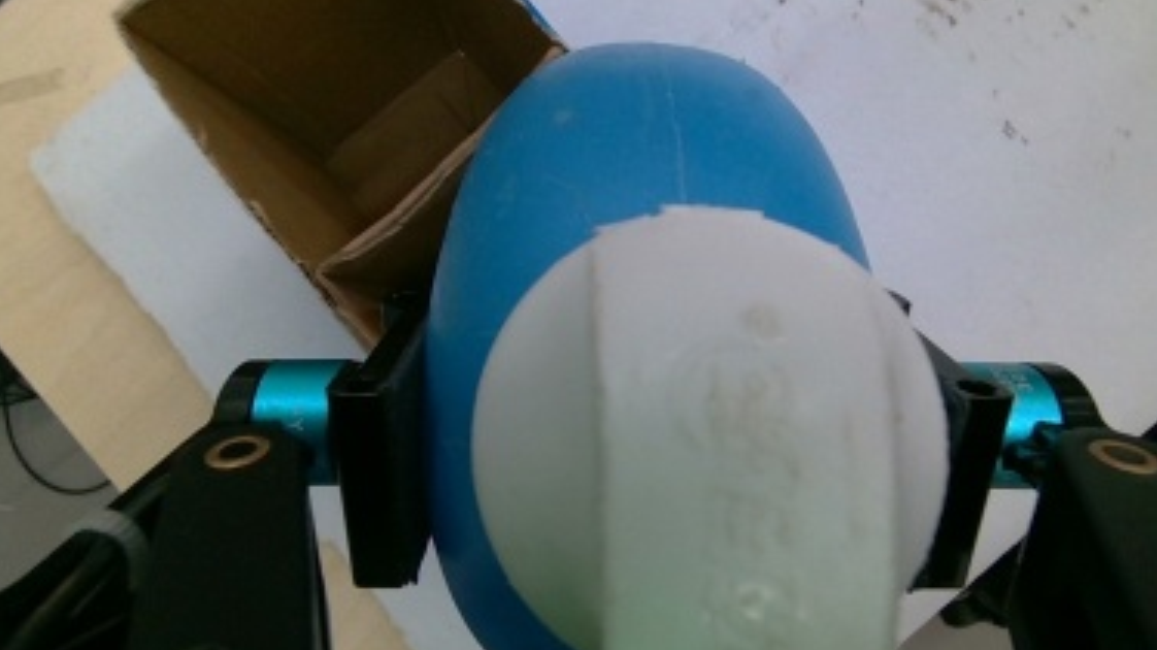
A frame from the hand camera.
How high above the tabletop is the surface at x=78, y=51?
It's 0 mm up.
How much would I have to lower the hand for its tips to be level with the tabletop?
The tips are 237 mm up.
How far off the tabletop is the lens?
It's 351 mm up.
